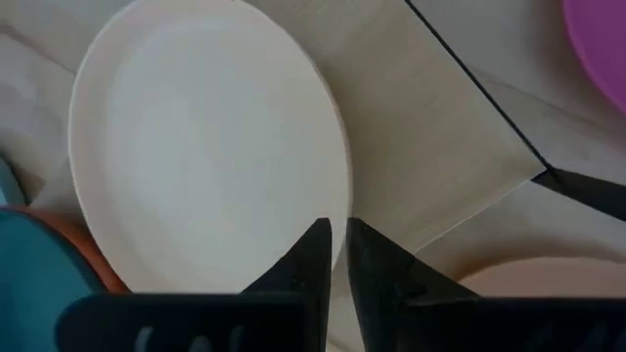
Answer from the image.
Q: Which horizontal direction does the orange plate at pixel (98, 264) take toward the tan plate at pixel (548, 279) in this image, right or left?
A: Right.
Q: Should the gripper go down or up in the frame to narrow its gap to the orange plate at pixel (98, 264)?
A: Down.
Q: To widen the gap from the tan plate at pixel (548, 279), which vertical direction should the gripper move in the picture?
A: Up.
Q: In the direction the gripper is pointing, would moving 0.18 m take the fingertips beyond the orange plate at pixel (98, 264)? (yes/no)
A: Yes.
